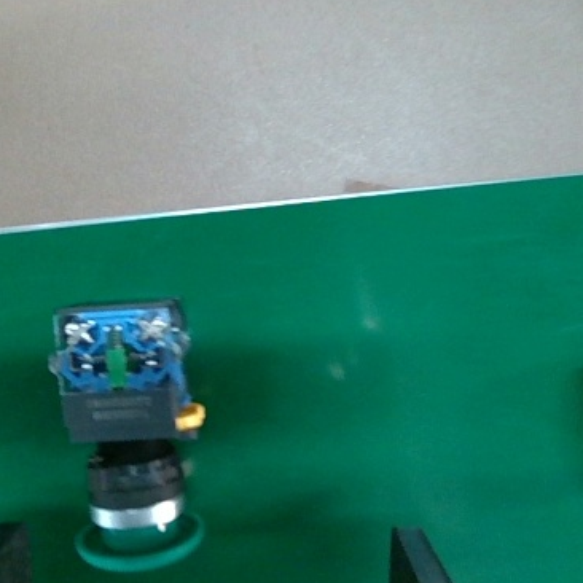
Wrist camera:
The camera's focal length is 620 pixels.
Is the green-capped button seen at (123, 413) found on the right side of the jaws from the camera's view? Return a boolean.
=> False
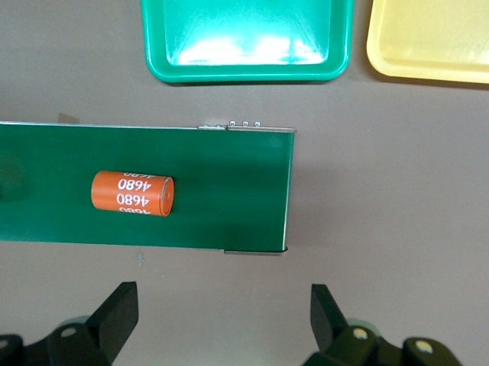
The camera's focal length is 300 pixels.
Is the yellow tray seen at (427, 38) found on the right side of the jaws from the camera's view? Return a boolean.
=> True
